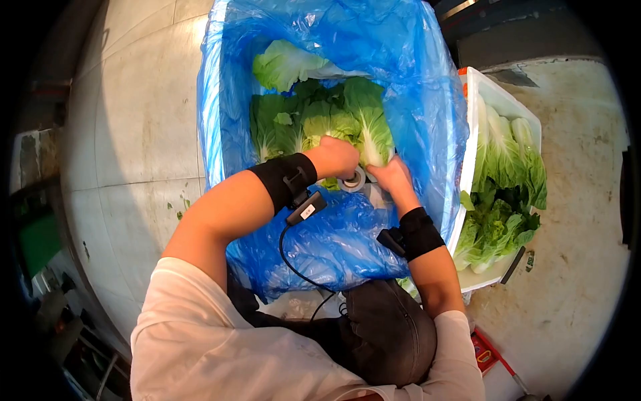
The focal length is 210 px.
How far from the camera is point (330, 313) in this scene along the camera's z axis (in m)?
0.621

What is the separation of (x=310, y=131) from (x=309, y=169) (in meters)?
0.237

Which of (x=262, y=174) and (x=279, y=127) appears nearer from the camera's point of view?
(x=262, y=174)

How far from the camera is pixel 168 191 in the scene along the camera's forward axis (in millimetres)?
527

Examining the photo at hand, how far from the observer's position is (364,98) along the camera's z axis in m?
0.505

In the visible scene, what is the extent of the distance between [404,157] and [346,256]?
24.1cm

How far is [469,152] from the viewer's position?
34.9cm

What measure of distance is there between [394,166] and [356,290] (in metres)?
0.274

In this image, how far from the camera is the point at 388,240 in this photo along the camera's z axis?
0.397 m

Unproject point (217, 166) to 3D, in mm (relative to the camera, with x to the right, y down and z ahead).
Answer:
(-159, -47, 275)

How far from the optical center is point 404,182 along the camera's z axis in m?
0.395

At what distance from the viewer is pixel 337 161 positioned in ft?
1.088

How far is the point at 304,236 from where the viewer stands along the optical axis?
357 millimetres

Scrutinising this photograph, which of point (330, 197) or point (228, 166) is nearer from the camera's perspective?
point (228, 166)

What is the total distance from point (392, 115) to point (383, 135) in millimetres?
112

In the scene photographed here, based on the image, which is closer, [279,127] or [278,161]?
[278,161]

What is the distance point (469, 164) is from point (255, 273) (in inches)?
18.83

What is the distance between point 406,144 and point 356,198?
0.175 m

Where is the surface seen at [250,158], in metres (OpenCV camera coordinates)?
(-0.162, -0.090, 0.433)

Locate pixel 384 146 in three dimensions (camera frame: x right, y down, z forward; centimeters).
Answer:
(14.9, -12.8, 48.0)

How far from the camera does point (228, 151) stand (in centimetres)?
30.1
